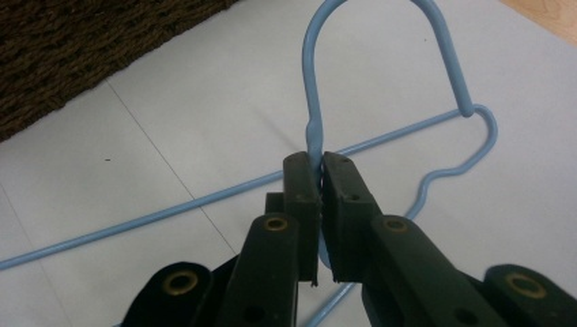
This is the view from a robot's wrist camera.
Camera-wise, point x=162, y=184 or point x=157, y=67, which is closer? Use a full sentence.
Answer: Comparing point x=162, y=184 with point x=157, y=67, the nearer to the camera is point x=162, y=184.
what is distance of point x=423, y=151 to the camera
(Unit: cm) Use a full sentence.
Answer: Measured from the camera, point x=423, y=151 is 20.0 cm away.
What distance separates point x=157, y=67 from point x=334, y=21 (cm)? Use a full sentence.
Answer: The segment joining point x=157, y=67 and point x=334, y=21 has a length of 14.7 cm.
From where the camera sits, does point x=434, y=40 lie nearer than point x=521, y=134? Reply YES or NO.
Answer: NO.
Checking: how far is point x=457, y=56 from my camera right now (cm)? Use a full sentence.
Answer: The image puts point x=457, y=56 at a depth of 23.1 cm.
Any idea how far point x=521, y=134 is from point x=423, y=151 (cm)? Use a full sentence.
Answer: The direct distance between point x=521, y=134 and point x=423, y=151 works out to 7.2 cm.
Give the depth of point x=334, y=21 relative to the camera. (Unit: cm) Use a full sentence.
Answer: The distance from the camera to point x=334, y=21 is 24.5 cm.
